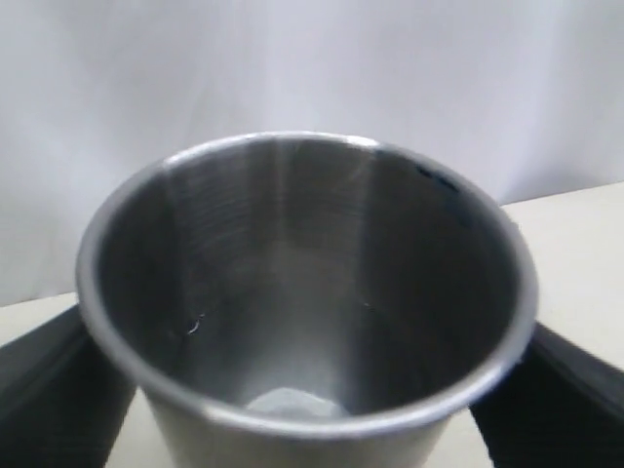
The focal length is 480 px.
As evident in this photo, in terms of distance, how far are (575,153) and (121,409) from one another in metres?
0.353

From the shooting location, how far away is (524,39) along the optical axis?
0.274m

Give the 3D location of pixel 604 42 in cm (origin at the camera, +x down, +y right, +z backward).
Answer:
(-10.4, 18.1, -29.8)

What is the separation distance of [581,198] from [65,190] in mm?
333

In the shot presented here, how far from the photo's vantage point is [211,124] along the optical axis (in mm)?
232

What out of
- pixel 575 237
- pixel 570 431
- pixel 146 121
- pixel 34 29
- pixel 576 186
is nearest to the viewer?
pixel 570 431

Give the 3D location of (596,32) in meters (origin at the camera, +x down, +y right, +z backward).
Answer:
(-0.108, 0.172, -0.291)

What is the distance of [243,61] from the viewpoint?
0.721 ft

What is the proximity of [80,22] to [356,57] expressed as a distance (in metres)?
0.124

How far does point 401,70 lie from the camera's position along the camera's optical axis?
25.5 cm

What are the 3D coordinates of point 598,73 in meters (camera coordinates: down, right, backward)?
(-0.089, 0.185, -0.312)

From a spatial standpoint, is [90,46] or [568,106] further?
[568,106]

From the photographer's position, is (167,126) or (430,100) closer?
(167,126)

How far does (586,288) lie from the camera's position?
27.5 centimetres

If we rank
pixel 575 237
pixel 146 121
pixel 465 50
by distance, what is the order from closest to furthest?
pixel 146 121
pixel 465 50
pixel 575 237

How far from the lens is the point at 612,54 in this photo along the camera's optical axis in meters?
0.306

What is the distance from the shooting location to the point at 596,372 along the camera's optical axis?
76 millimetres

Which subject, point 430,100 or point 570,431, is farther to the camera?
point 430,100

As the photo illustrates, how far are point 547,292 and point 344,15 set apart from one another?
18.6cm

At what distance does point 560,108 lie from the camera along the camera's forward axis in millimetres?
318

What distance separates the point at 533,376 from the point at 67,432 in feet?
0.256

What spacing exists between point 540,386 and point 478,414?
2.4 centimetres

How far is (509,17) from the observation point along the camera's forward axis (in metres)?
0.262
